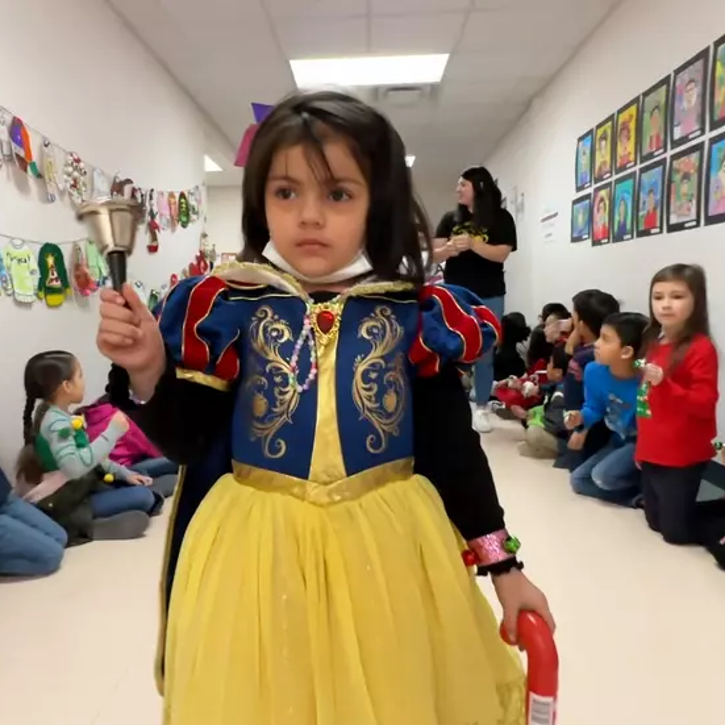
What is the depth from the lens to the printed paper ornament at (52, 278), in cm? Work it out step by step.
Opposite edges: (53, 243), (54, 307)
Physical size across the view ≈ 24.8 cm
Size in the image = sqrt((54 - 53)^2 + (307 - 243)^2) = 64 px
Focal length ≈ 770 px
Depth = focal length * physical size / size in the image = 770 * 24.8 / 64 = 298.4 cm
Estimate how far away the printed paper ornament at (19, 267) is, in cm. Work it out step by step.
Opposite edges: (17, 239), (25, 303)
Physical size across the view ≈ 23.4 cm
Size in the image = sqrt((25 - 17)^2 + (303 - 239)^2) = 64 px
Depth = focal length * physical size / size in the image = 770 * 23.4 / 64 = 281.5 cm
